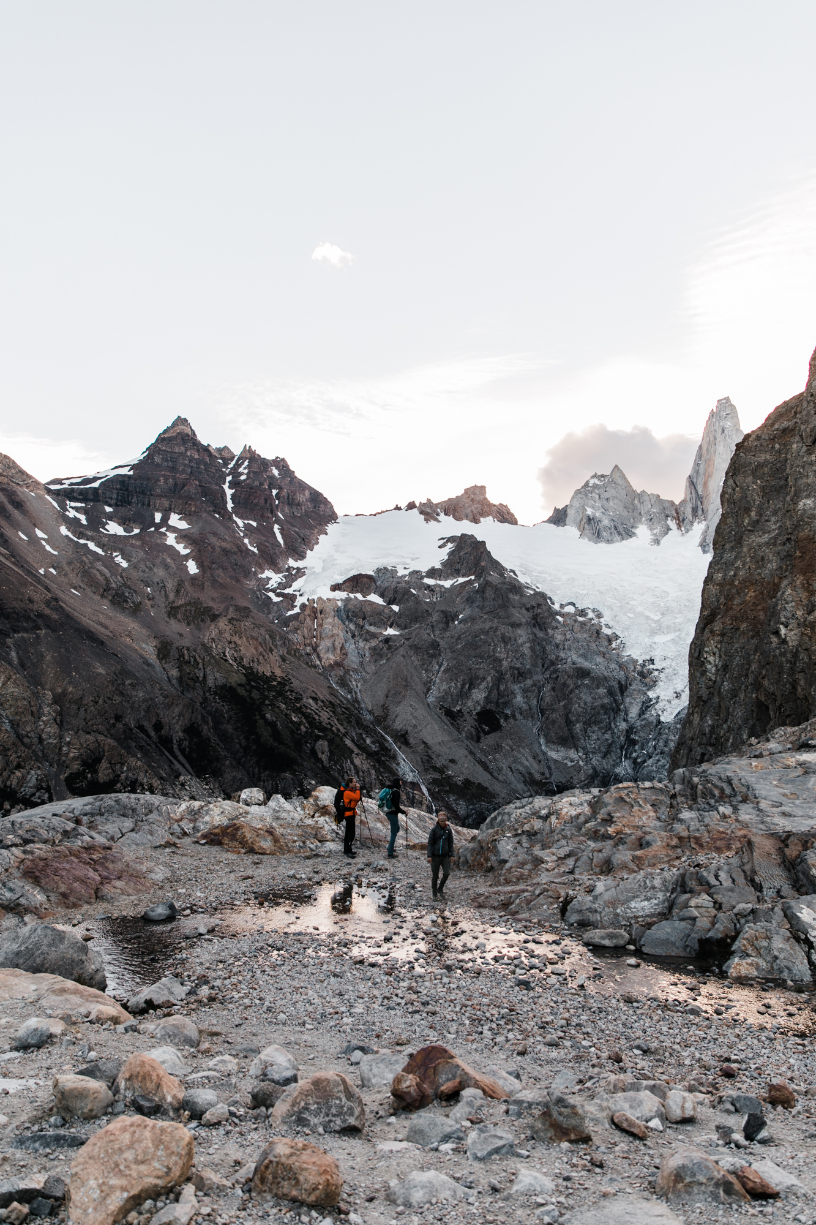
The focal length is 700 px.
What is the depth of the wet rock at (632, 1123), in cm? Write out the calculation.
Opposite edges: (612, 1115), (648, 1134)
Actual span ≈ 38.6 cm
Span in the image = sqrt((648 - 612)^2 + (1134 - 1115)^2) = 41 px
Depth = focal length * actual span / span in the image = 700 * 38.6 / 41 = 659.0 cm
